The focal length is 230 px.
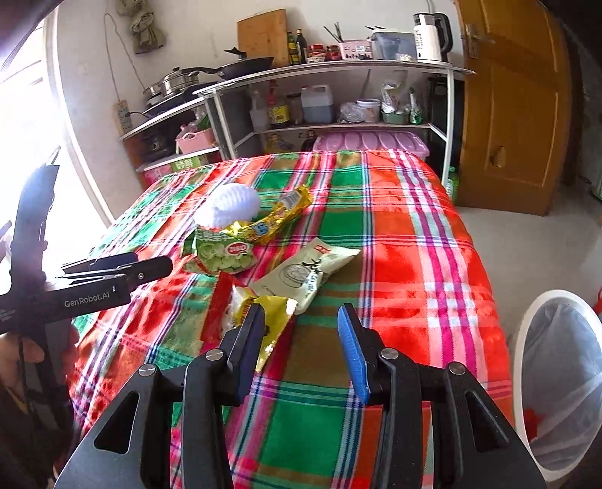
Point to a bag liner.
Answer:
(557, 338)

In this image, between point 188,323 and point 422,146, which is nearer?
point 188,323

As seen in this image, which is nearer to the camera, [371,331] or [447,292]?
[371,331]

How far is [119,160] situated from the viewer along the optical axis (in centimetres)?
99.3

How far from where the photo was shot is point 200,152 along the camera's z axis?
998 mm

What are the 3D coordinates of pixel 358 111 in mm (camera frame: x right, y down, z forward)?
(295, -709, 982)

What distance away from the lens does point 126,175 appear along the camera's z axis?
1.072 meters

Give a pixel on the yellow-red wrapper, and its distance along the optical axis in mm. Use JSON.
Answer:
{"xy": [271, 312], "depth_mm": 144}

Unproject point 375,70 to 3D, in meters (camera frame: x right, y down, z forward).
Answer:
(0.418, -0.996, 0.924)

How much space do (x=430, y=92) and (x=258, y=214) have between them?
1275 mm

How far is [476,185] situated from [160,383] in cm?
134.2

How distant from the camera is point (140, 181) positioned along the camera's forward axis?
117.3 centimetres

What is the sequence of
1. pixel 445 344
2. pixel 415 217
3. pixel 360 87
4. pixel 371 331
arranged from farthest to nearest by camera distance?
pixel 360 87 → pixel 415 217 → pixel 445 344 → pixel 371 331

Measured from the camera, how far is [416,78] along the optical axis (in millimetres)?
865

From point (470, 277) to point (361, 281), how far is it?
97mm

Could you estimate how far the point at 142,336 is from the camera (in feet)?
0.542

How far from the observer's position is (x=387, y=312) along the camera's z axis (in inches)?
5.91

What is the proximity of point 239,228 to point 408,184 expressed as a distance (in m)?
0.216

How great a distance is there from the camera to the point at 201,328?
0.167m

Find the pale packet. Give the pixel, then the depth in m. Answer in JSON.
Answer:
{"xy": [309, 271], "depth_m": 0.184}
